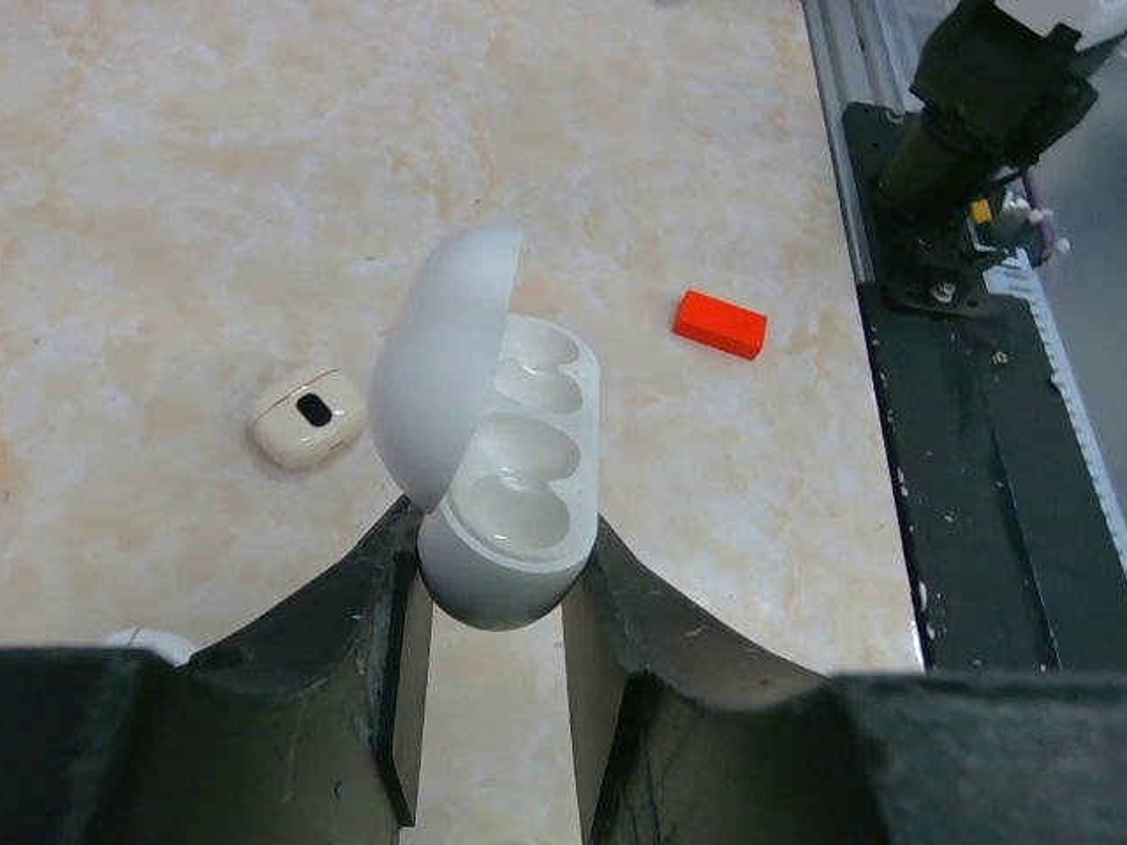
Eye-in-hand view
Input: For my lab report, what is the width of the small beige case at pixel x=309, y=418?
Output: 0.052 m
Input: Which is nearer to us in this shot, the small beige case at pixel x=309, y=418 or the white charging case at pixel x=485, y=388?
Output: The white charging case
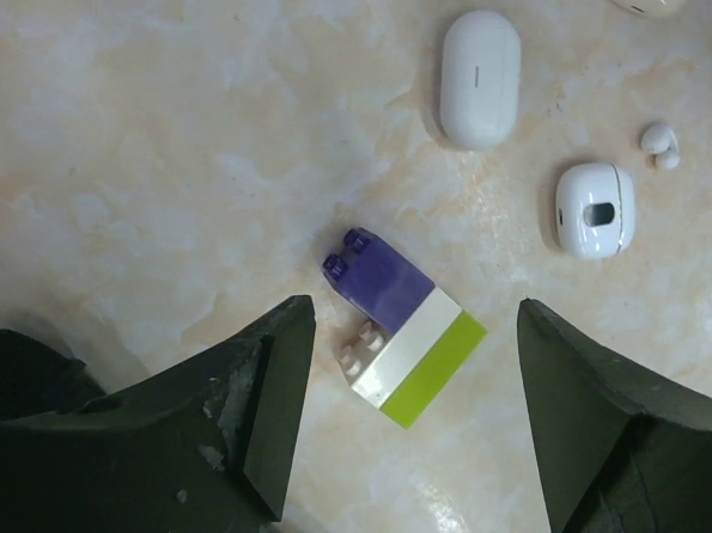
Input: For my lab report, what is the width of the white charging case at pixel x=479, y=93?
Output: 0.038 m
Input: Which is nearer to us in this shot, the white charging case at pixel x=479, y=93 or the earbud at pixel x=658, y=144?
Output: The white charging case
